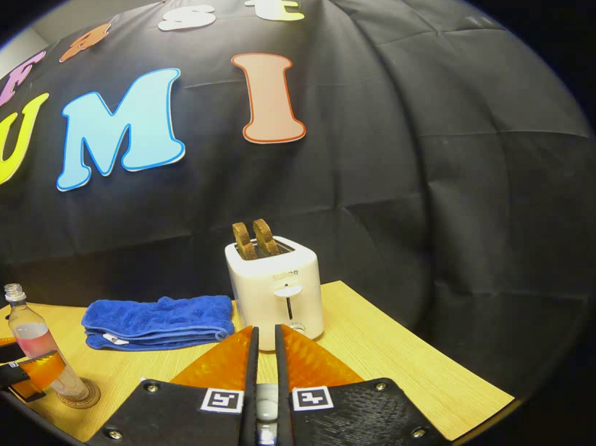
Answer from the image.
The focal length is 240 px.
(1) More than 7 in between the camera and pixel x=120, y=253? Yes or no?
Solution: Yes.
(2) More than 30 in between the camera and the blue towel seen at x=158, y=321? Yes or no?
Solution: No.
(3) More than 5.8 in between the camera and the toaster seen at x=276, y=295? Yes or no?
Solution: Yes.
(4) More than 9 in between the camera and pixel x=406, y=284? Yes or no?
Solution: Yes.
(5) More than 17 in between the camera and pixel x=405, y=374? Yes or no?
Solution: No.
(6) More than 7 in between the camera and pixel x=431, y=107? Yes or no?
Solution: Yes.
